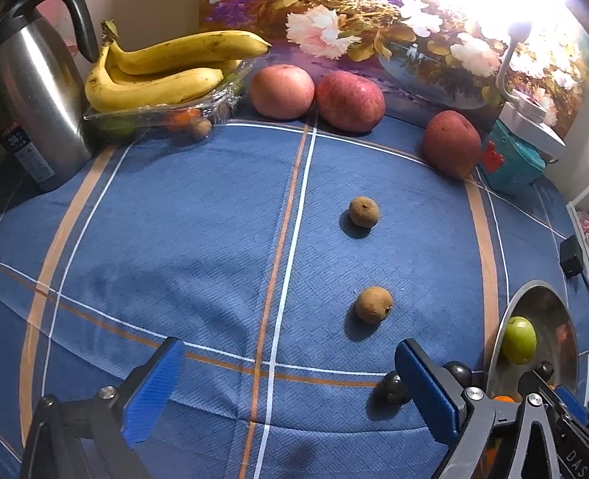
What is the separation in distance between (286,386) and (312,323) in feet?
0.16

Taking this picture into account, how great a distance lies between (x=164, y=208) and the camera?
7.89 inches

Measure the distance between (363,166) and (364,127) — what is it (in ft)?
0.17

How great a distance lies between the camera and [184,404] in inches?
5.16

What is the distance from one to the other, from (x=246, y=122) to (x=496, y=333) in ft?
1.14

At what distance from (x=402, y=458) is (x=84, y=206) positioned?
373mm

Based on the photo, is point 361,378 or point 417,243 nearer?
point 361,378

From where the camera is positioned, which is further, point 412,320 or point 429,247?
point 429,247

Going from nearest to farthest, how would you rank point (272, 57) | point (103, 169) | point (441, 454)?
1. point (441, 454)
2. point (103, 169)
3. point (272, 57)

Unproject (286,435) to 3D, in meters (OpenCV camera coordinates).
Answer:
(-0.004, 0.129, 0.129)

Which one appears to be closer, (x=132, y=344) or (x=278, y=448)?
(x=278, y=448)

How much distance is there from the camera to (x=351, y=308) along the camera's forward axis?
0.18m

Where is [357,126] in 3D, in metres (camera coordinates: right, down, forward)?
(0.070, -0.126, 0.254)

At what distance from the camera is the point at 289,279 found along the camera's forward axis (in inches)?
7.20

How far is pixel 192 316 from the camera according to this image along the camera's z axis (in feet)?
0.53

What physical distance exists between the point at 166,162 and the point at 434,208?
0.28 metres

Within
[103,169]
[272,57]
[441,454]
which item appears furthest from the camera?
[272,57]

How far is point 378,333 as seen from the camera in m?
0.17

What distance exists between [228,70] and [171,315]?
251mm

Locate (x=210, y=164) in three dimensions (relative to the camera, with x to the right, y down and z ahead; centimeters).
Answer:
(-8.0, -7.4, 22.7)

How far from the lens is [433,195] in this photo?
240mm

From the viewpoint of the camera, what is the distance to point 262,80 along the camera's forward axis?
0.23 m

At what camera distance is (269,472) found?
11.4cm
